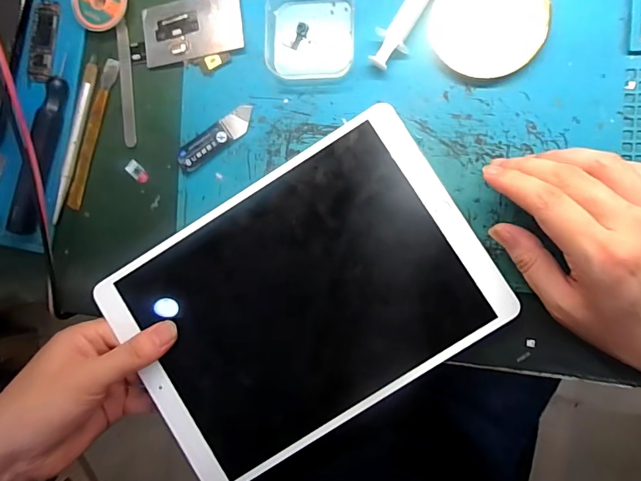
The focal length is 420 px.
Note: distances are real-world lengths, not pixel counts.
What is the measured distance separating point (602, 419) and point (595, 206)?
38.87 inches

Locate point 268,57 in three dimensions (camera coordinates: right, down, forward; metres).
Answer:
(-0.037, -0.133, 0.304)

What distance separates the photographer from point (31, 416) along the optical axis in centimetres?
25.7

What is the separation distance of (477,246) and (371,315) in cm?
8.6

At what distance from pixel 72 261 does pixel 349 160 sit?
24.1cm

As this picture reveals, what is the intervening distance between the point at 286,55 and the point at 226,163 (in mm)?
91

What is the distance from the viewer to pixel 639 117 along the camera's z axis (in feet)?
0.872

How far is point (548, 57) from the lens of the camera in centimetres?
27.4

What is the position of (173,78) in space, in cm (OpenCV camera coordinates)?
(-11.2, -12.4, 32.6)

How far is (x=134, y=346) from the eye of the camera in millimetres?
286

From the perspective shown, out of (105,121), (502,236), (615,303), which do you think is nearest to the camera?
(615,303)

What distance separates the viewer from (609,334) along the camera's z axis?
0.224m

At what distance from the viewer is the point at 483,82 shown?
283mm

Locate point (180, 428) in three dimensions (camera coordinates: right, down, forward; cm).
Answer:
(-9.7, 13.0, 29.5)

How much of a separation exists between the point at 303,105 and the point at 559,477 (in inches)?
42.54

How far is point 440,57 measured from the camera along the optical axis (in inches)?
11.24

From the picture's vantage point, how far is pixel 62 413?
26.2 cm

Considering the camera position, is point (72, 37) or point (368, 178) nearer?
point (368, 178)

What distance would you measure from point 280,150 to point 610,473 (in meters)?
1.105

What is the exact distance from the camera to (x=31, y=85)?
0.349 m

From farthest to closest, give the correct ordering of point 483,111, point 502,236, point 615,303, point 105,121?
point 105,121 > point 483,111 > point 502,236 > point 615,303

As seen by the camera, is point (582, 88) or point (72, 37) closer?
point (582, 88)

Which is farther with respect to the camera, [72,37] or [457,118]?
[72,37]
